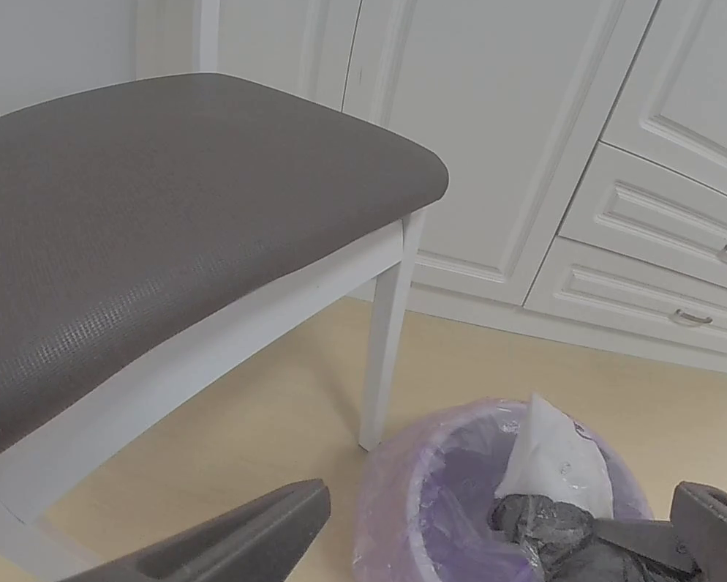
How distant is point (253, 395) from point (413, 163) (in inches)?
19.07

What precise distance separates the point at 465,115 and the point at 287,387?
1.690 ft

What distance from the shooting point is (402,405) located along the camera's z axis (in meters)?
0.624

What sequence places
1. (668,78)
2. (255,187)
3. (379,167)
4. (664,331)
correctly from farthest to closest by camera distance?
(664,331), (668,78), (379,167), (255,187)

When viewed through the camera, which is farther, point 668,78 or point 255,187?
point 668,78

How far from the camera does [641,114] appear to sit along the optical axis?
0.439 m

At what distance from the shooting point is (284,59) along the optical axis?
0.551m

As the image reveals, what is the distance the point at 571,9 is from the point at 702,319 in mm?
701

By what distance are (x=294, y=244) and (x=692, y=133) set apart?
63.5cm

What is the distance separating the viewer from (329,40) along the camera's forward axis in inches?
20.37

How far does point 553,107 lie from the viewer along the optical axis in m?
0.482

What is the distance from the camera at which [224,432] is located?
0.565 m

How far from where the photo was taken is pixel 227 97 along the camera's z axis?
1.157 feet

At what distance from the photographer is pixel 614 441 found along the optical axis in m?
0.562

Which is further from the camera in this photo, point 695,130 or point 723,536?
point 695,130

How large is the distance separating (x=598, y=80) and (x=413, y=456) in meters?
0.554

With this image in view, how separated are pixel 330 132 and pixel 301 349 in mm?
471

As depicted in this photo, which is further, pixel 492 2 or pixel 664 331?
pixel 664 331

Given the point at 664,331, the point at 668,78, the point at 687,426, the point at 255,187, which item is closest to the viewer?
the point at 255,187

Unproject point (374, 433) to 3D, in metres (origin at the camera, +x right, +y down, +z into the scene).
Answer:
(0.008, 0.194, 0.512)

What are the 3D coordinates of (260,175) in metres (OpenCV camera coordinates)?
(-0.062, -0.066, 0.224)

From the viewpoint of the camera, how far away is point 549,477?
203 mm

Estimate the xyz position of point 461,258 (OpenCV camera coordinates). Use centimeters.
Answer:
(17.8, -6.1, 68.9)
